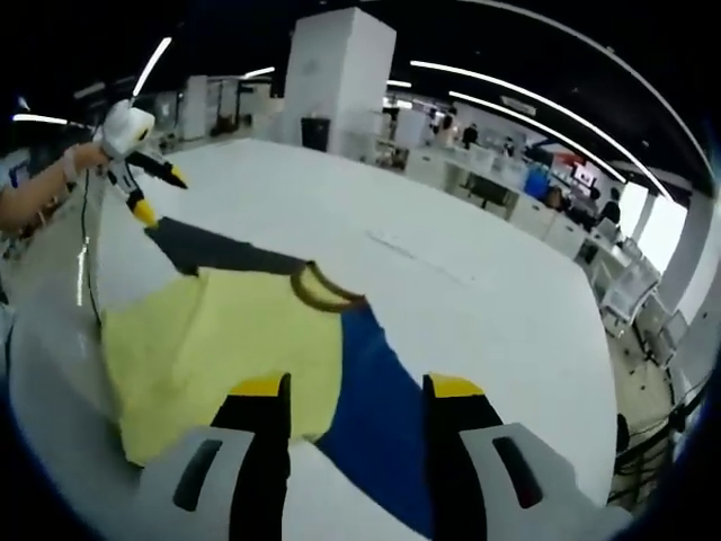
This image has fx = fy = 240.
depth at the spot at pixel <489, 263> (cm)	54.2
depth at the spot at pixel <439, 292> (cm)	42.1
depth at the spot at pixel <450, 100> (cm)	596.7
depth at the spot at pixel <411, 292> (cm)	41.0
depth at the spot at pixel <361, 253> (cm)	48.3
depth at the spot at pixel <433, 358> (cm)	30.4
